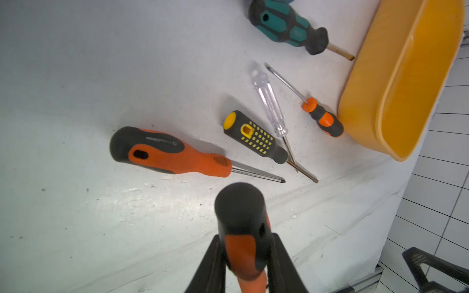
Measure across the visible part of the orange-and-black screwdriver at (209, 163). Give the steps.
True size ≈ 19.6 cm
Edge pixels: (111, 139), (284, 182)
Apparent size = √((284 − 111)² + (182 − 139)²) = 178 px
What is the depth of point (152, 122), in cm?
14.3
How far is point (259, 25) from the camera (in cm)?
15.1
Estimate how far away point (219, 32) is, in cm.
15.1
